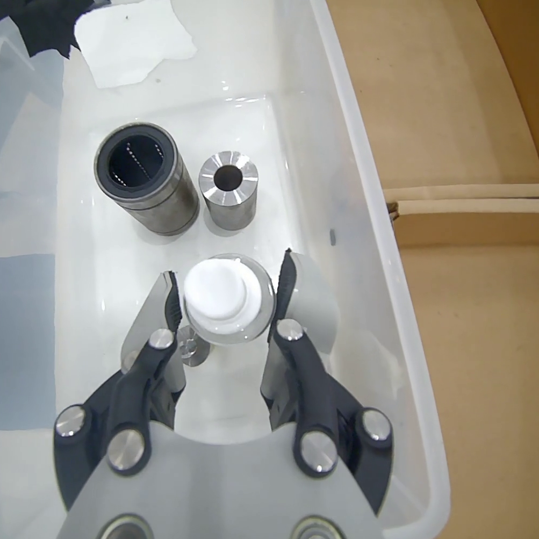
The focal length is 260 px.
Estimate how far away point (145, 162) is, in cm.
17.4
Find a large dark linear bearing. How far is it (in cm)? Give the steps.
Location: (141, 170)
Opposite edges: (120, 128), (169, 235)
Size in pixels = √((169 - 120)² + (235 - 128)²) = 118 px
Physical size ≈ 7.8 cm
Distance from the camera = focal length × physical size / size in pixels = 260 × 7.8 / 118 = 17.2 cm
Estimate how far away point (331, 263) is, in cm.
16.5
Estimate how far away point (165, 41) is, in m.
0.169
